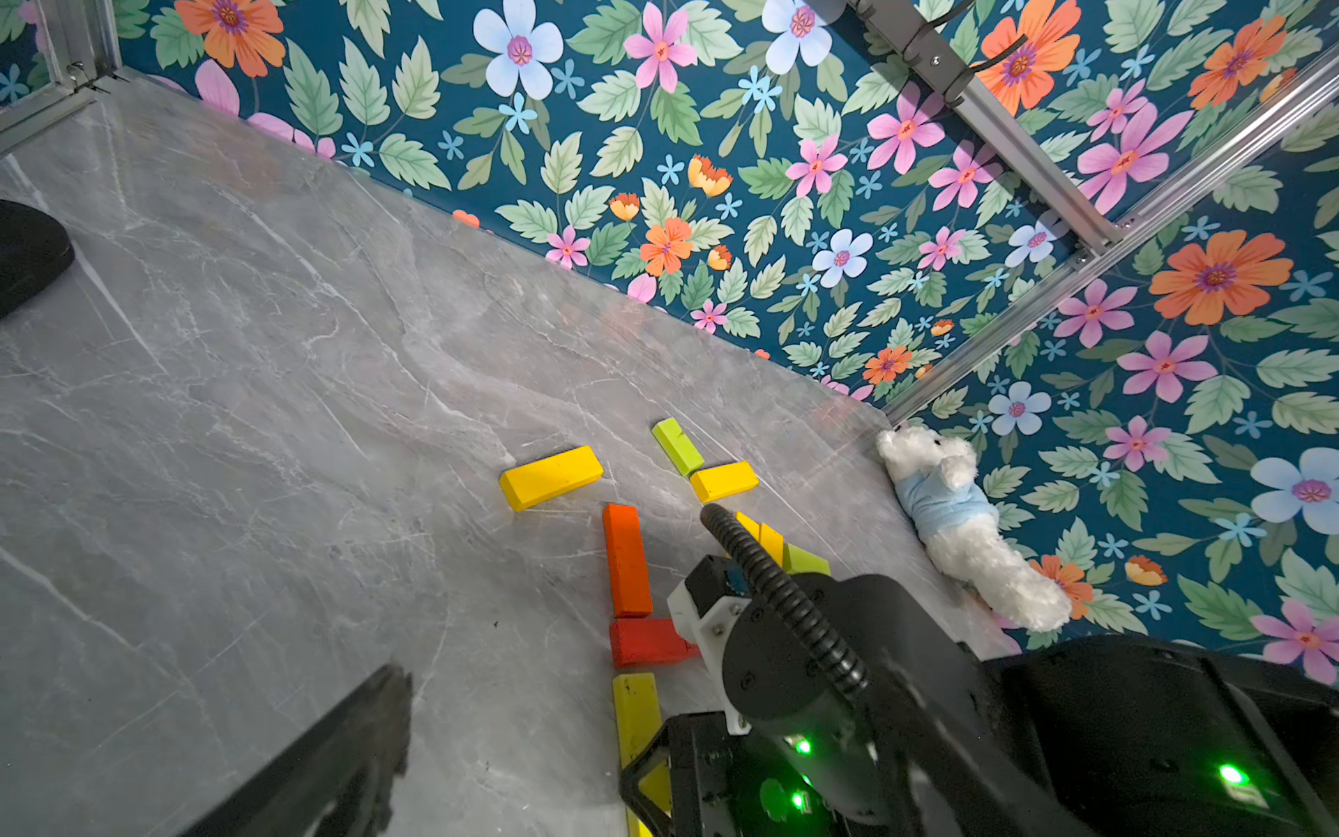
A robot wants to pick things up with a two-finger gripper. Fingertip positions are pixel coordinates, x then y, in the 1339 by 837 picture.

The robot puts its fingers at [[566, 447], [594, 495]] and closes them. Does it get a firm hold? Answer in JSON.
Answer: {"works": true}

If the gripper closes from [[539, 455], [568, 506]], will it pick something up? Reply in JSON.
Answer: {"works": true}

